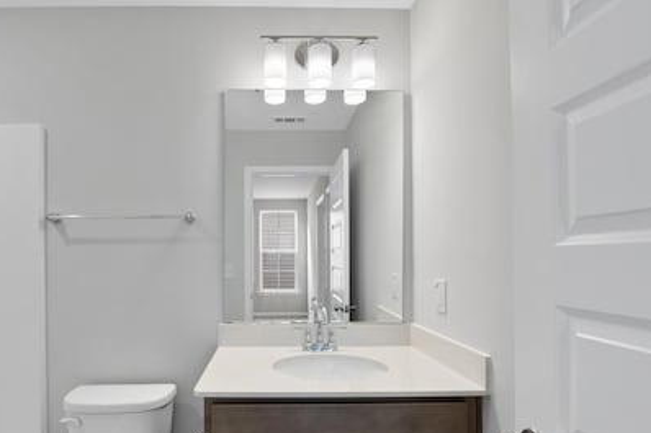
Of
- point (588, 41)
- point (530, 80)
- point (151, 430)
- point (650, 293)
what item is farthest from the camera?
point (151, 430)

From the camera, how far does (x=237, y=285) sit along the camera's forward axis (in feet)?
6.70

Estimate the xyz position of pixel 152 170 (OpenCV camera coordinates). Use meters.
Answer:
(-0.78, -0.20, 2.04)

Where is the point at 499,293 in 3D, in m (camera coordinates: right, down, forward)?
(0.49, 0.23, 1.39)

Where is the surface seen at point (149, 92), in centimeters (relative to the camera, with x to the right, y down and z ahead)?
(-80, -55, 207)

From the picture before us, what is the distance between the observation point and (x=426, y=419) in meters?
1.44

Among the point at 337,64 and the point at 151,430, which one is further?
the point at 337,64

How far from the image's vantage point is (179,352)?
1974 mm

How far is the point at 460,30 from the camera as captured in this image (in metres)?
1.69

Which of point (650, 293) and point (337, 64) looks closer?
point (650, 293)

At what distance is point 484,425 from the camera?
4.83ft

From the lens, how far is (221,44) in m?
2.12

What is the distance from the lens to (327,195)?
213 cm

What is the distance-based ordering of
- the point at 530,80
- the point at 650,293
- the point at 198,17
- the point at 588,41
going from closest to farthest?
the point at 650,293, the point at 588,41, the point at 530,80, the point at 198,17

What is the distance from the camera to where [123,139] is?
6.67 feet

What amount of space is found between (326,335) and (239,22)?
1438mm

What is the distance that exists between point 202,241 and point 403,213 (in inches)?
35.3

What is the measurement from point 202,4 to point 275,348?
1.55m

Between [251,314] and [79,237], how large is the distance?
841mm

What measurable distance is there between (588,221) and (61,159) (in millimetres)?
2017

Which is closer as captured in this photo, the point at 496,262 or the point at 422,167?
the point at 496,262

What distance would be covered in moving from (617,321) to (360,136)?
158 centimetres

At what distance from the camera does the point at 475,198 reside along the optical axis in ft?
5.09
